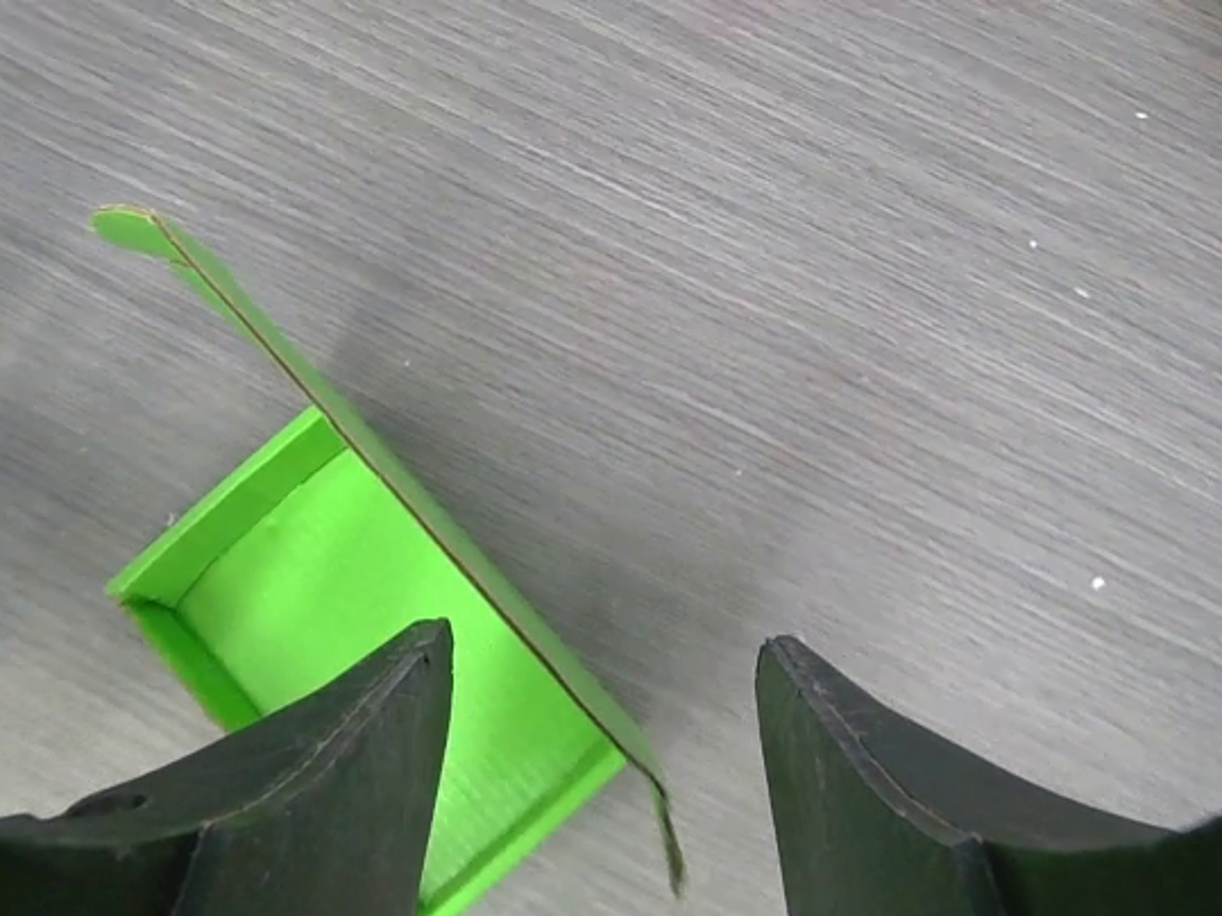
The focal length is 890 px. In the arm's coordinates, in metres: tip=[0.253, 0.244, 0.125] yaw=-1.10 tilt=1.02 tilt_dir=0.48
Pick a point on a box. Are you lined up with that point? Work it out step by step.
Box: at (320, 549)
Where the gripper would land if lowered straight down: (611, 661)
Error right in the image ≈ -0.087 m
Error up in the image ≈ 0.032 m
Image right, in the arm's axes = (cos(yaw), sin(yaw)) = (cos(-1.10), sin(-1.10)) = (0.454, -0.891)
Image up, in the arm's axes = (-sin(yaw), cos(yaw)) = (0.891, 0.454)
Move = error right · image right + error up · image up = -0.087 · (0.454, -0.891) + 0.032 · (0.891, 0.454) = (-0.011, 0.092) m
New position = tip + move = (0.253, 0.244) + (-0.011, 0.092) = (0.242, 0.336) m
Length of the move = √((-0.011)² + 0.092²) = 0.093 m
Lined up (within 0.02 m)? 0.093 ≥ 0.02, so no
